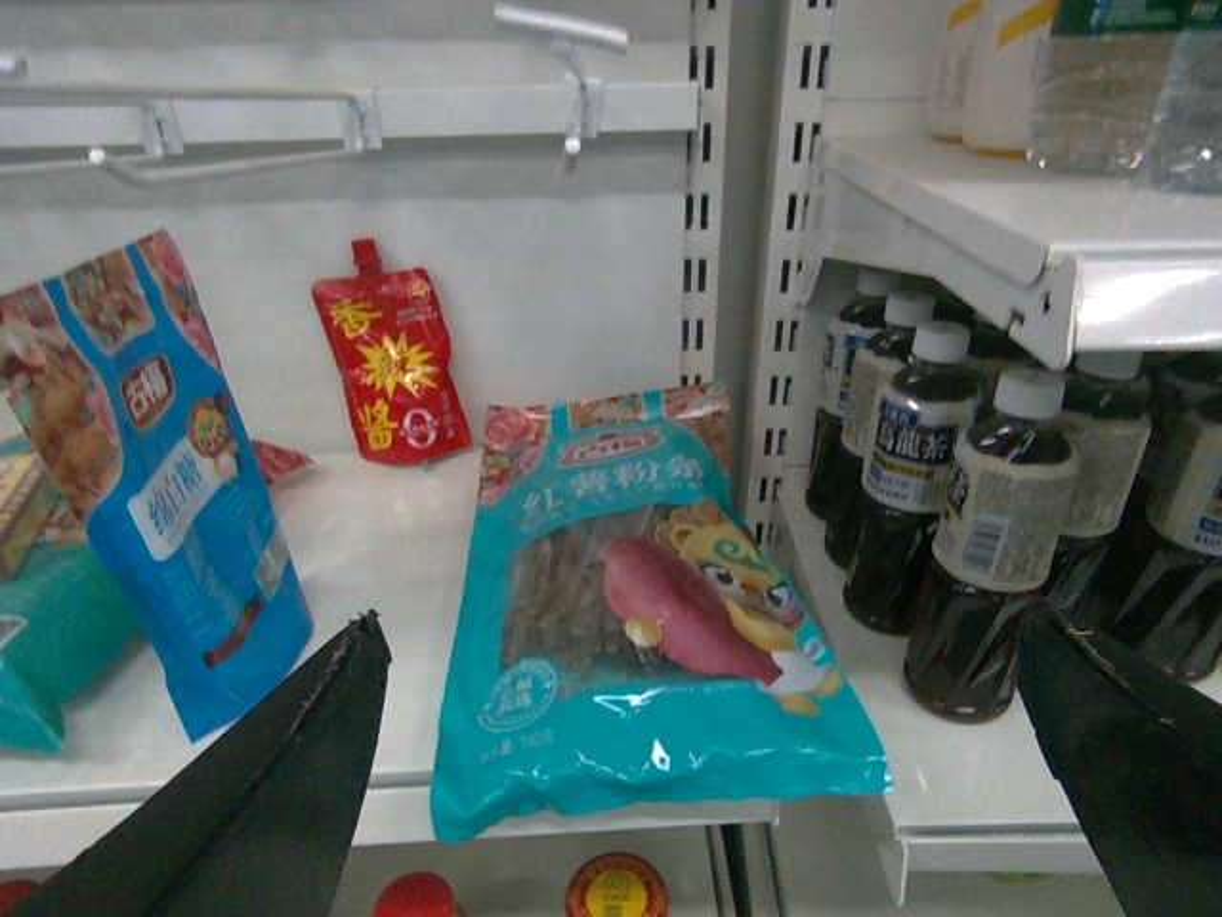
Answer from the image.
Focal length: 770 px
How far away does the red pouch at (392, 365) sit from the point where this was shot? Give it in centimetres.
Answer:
Close to 59.7 centimetres.
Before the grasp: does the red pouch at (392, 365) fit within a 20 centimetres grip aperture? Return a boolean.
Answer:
true
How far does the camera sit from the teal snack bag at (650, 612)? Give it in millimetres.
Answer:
Roughly 394 millimetres from the viewpoint.
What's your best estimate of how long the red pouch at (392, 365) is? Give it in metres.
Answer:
0.173 metres end to end.
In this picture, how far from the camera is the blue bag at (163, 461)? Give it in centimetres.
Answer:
It's roughly 34.8 centimetres from the lens.
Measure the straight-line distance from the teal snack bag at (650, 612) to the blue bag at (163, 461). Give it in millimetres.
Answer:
Approximately 240 millimetres.
